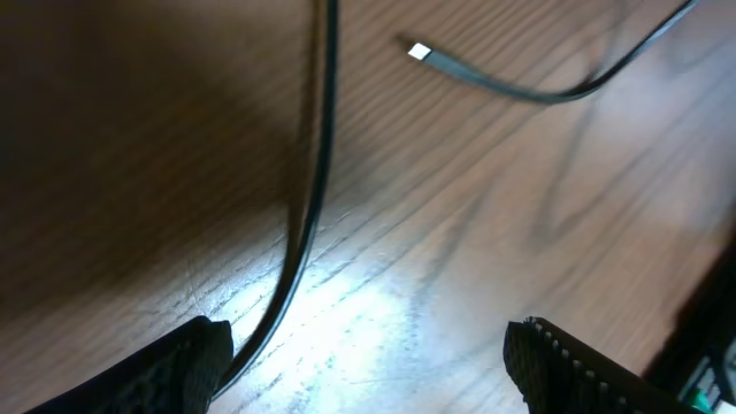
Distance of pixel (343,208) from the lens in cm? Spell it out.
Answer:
Fourteen centimetres.
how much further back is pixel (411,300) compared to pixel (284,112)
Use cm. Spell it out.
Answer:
Three centimetres.
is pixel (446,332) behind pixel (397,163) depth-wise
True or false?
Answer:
True.
